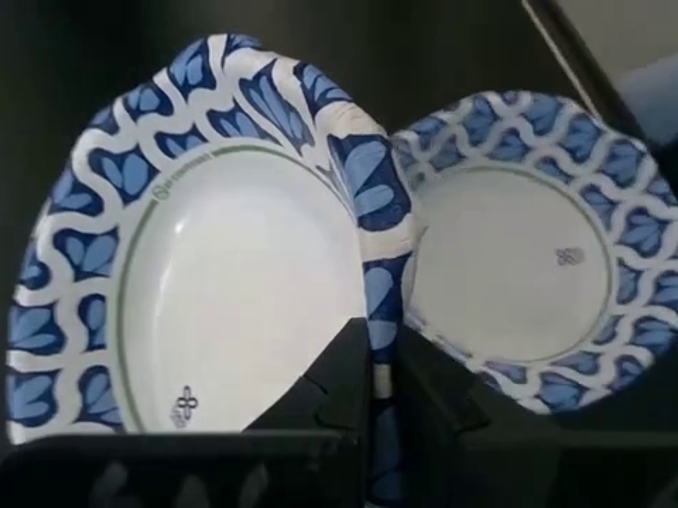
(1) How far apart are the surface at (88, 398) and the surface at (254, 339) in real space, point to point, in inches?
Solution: 2.6
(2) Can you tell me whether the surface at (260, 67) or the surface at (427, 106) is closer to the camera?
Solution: surface at (260, 67)
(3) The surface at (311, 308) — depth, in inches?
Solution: 5.5
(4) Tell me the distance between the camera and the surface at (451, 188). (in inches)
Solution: 11.9
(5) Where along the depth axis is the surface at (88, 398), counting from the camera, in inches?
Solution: 6.2
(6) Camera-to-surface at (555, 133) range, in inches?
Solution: 11.0
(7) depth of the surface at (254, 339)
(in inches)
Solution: 5.9
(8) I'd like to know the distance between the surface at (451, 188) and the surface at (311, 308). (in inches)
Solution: 7.5
